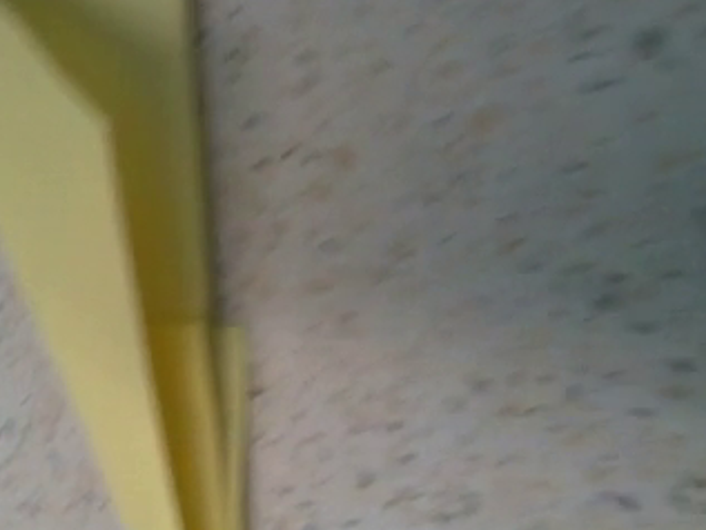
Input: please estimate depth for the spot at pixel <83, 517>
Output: It's roughly 18.2 cm from the lens.
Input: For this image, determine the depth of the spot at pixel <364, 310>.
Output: The camera is 15.5 cm from the spot at pixel <364, 310>.
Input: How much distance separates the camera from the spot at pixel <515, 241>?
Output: Maybe 14.4 cm.
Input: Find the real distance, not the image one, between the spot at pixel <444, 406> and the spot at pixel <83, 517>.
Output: Looks like 8.7 cm.
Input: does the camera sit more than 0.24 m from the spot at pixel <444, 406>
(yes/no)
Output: no
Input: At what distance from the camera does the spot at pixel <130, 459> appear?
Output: Depth: 17.7 cm.
